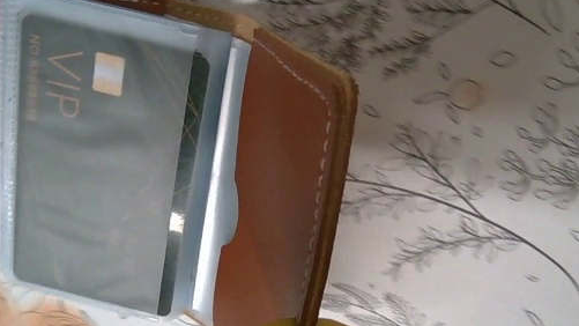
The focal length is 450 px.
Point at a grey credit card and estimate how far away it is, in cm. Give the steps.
Position in the image: (105, 106)
Edges: (16, 151), (190, 180)
Size in the image = √((190 − 16)² + (180 − 151)²) = 176 px
Real size ≈ 5.5 cm
Depth = focal length × real size ÷ size in the image = 450 × 5.5 ÷ 176 = 14.1 cm
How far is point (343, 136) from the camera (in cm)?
7.8
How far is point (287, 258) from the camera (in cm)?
9.8
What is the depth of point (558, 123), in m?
0.13
